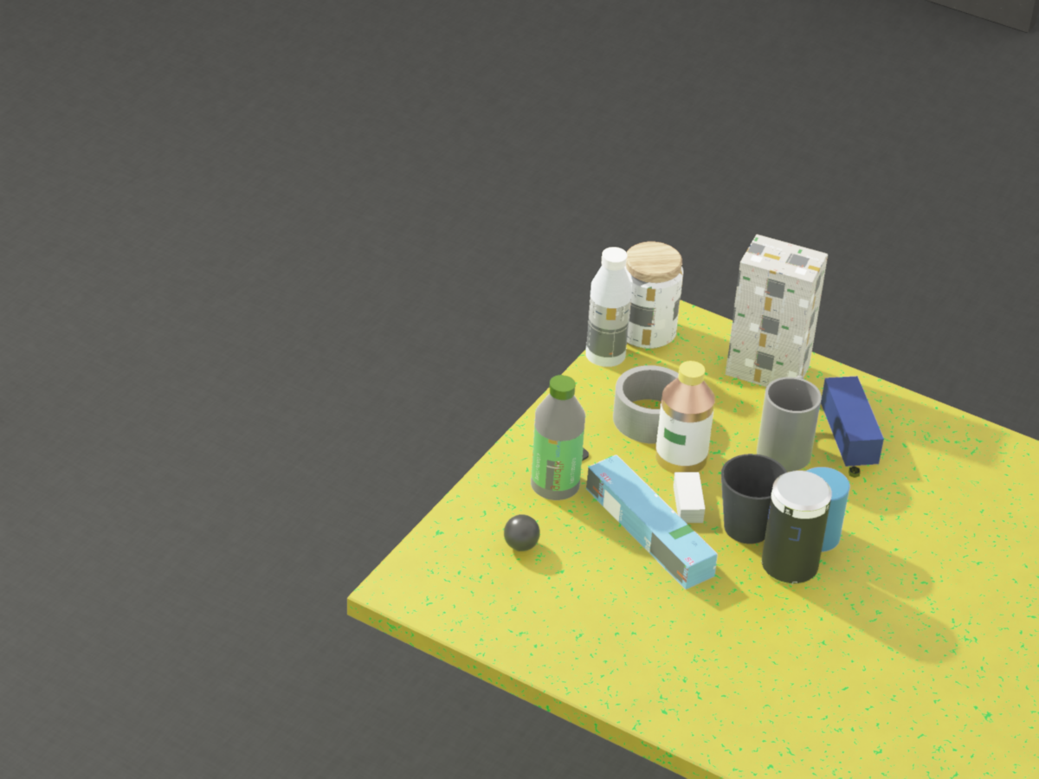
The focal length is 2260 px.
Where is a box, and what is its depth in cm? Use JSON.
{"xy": [651, 522], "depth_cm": 260.4}
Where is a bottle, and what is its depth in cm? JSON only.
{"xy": [558, 441], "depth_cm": 262.1}
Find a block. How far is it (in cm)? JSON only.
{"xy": [689, 497], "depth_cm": 266.2}
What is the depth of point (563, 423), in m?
2.609
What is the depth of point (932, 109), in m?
4.611
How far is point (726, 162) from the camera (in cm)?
442.8
